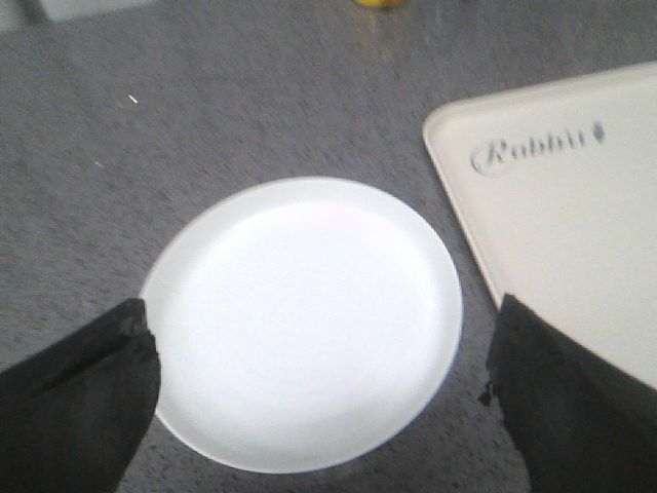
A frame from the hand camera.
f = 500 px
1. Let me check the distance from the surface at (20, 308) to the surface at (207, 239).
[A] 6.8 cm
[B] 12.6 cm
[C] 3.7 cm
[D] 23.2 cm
B
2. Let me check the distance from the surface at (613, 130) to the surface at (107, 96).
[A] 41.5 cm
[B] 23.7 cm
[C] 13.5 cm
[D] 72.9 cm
A
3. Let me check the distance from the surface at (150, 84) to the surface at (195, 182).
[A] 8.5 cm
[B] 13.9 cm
B
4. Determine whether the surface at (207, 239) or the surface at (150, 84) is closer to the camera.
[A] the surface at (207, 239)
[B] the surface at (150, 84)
A
